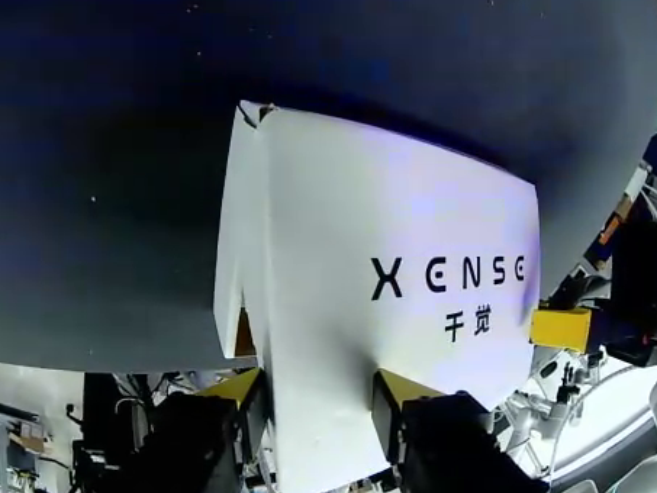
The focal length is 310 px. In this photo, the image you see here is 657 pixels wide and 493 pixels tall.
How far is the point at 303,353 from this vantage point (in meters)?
0.096

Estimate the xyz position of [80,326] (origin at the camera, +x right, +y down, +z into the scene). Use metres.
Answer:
(-0.181, 0.057, 0.164)

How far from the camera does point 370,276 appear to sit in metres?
0.109

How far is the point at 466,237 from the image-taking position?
140 mm

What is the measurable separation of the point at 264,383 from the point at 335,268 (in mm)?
47

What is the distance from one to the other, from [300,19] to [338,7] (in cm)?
1.9

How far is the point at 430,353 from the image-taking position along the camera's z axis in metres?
0.127

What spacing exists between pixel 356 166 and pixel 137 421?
150.6cm

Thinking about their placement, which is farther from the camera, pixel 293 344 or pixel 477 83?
pixel 477 83

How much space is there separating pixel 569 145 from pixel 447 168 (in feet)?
0.724

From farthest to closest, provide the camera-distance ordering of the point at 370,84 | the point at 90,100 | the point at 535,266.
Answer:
the point at 535,266
the point at 370,84
the point at 90,100

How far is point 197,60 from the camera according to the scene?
0.340 feet

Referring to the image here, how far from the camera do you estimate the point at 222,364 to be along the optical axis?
0.252m

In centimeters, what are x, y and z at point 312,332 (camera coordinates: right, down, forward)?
(-0.5, 2.8, 9.7)

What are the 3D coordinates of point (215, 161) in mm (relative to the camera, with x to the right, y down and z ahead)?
(-54, -42, 138)

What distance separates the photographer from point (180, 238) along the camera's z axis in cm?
15.7

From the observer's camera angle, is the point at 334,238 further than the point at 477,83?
No

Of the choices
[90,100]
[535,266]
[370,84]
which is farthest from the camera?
[535,266]

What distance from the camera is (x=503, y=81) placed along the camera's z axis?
6.27 inches

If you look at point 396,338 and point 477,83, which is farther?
point 477,83

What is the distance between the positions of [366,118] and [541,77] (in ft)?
0.509

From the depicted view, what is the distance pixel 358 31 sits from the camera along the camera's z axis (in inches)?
4.63

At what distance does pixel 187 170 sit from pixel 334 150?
0.252 ft
